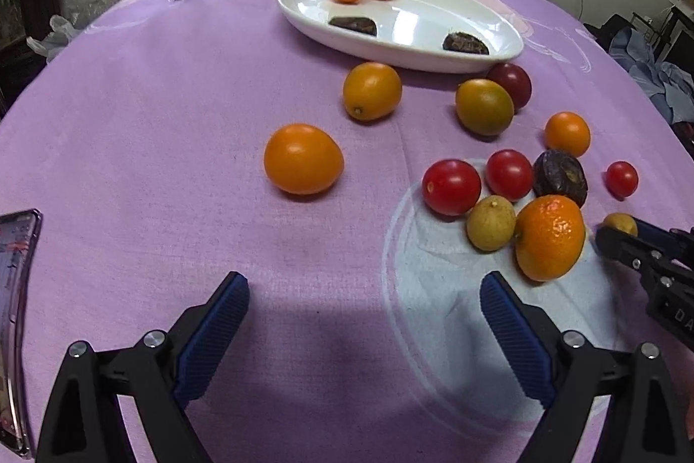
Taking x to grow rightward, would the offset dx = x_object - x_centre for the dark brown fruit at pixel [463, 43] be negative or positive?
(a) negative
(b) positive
(b)
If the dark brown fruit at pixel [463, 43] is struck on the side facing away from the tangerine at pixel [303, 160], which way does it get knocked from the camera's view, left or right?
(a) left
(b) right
(a)
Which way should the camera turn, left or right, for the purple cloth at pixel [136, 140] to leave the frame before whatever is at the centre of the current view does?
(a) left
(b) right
(b)
